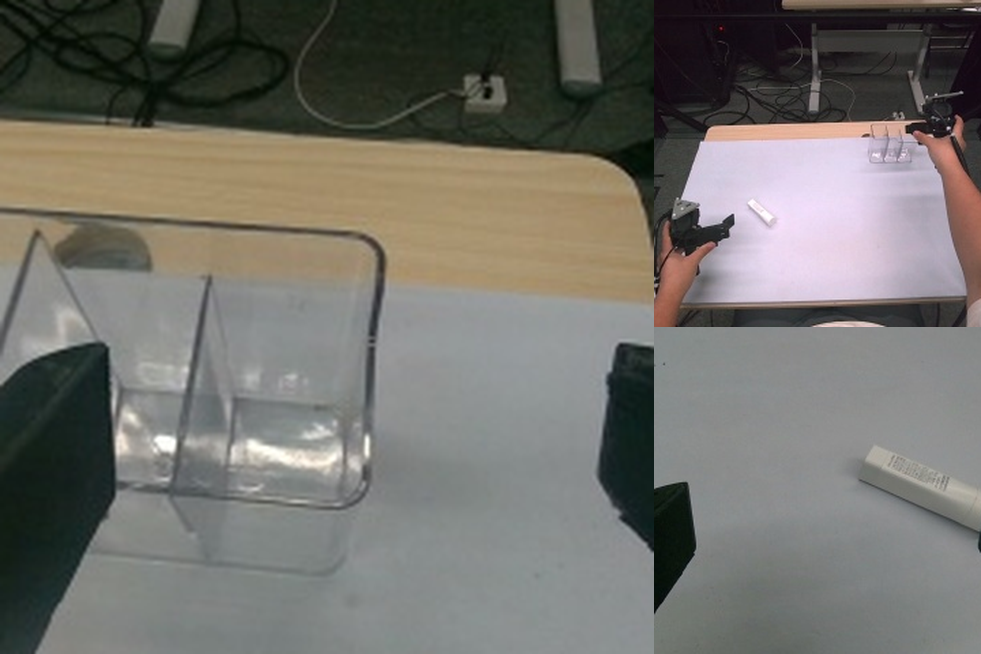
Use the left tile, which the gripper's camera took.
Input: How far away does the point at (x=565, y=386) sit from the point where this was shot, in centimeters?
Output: 26 cm.
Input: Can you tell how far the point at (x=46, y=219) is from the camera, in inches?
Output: 6 in.
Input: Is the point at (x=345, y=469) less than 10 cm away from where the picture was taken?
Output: No.
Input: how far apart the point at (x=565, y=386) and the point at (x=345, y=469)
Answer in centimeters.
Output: 9 cm.
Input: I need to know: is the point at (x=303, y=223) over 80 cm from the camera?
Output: No.
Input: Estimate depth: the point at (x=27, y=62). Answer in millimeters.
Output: 1177 mm.
